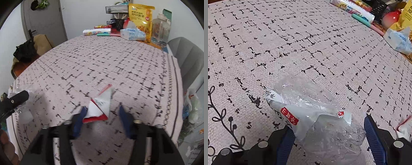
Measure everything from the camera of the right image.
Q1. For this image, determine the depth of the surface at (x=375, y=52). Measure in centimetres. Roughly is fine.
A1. 36 centimetres

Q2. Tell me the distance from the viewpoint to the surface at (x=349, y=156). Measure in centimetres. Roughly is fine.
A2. 10 centimetres

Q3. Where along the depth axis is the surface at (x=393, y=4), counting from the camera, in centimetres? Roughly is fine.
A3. 63 centimetres

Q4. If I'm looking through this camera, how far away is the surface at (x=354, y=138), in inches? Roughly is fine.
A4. 4 inches

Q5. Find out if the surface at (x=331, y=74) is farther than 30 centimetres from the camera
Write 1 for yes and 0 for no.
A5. 0

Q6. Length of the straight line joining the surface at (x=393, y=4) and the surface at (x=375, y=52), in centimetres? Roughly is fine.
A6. 57 centimetres

